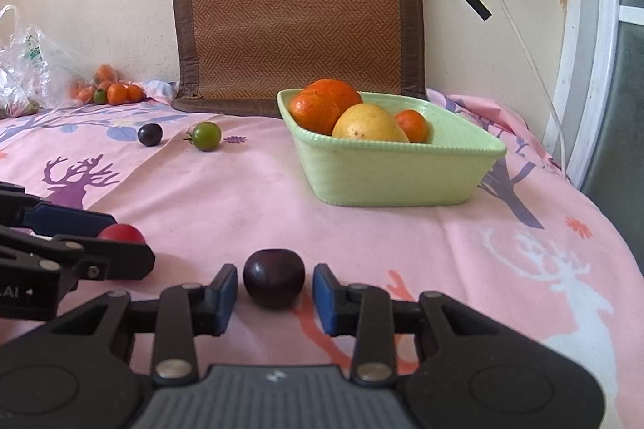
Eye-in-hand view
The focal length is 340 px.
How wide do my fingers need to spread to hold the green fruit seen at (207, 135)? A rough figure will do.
3 centimeters

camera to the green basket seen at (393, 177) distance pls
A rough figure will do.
22 centimeters

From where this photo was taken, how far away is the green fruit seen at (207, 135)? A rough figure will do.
31 centimeters

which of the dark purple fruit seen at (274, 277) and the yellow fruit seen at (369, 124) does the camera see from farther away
the yellow fruit

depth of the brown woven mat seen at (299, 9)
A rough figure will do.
45 centimeters

